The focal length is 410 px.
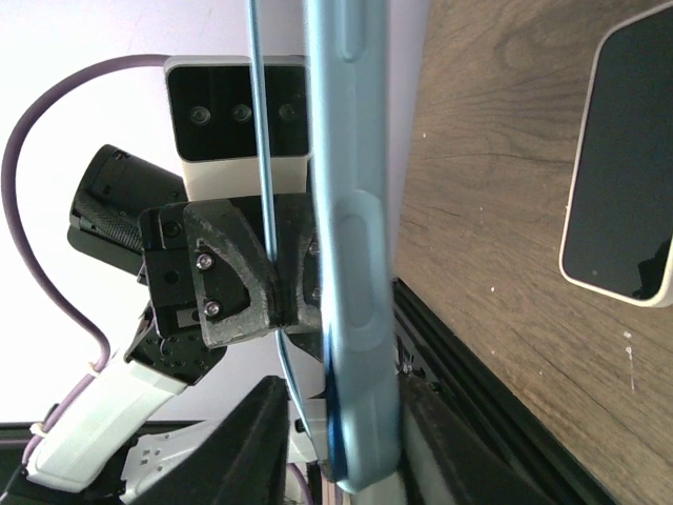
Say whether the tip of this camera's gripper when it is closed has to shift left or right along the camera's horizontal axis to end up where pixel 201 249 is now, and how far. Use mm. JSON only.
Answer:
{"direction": "left", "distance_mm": 59}

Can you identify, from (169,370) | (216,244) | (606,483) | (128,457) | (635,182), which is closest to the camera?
(216,244)

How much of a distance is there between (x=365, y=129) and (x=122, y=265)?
0.252 m

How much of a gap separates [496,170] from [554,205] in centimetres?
8.7

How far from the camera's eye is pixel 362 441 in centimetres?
8.0

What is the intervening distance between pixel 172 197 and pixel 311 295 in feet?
0.505

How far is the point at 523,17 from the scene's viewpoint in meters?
0.339

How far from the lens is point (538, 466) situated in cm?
29.4

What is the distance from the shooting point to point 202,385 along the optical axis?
0.731 metres

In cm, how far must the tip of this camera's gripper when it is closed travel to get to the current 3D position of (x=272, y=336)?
64.6

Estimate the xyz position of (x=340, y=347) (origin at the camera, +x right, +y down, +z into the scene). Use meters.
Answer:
(0.001, 0.017, 0.075)

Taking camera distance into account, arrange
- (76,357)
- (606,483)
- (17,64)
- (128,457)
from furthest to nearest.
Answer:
(76,357)
(17,64)
(128,457)
(606,483)

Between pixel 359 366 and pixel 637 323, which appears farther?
pixel 637 323

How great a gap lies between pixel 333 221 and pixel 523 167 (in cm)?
30.9

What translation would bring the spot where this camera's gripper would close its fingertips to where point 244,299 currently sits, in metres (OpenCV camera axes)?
(-0.042, -0.013, 0.089)

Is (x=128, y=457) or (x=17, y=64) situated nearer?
(x=128, y=457)

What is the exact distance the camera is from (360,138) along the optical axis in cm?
6.2

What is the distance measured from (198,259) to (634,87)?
9.51 inches

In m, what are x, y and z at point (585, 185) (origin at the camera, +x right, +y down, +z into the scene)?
(0.153, -0.041, 0.248)

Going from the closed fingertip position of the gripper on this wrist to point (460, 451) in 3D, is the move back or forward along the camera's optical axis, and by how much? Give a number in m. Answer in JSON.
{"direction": "back", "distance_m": 0.034}

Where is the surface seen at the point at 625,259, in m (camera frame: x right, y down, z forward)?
(0.156, 0.004, 0.219)

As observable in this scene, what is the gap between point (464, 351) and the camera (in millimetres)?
412

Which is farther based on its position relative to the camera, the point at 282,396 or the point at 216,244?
the point at 216,244

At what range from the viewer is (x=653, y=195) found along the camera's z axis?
0.204 metres

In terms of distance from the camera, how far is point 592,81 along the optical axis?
0.246 metres

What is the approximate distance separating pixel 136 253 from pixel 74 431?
0.634 ft

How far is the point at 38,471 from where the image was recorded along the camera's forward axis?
34.9 cm
